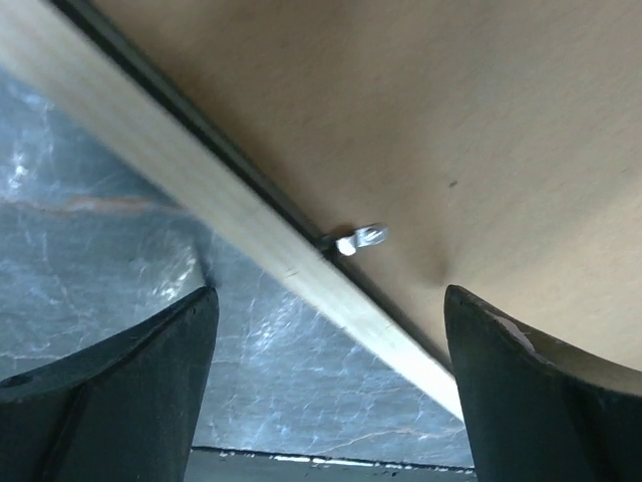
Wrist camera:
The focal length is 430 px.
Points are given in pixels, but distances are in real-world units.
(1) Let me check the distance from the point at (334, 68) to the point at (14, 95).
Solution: ~7.2 cm
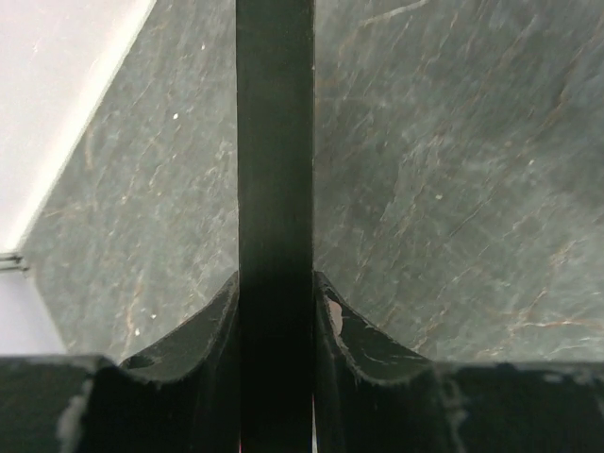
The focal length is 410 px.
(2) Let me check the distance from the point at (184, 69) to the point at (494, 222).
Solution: ~42.9 cm
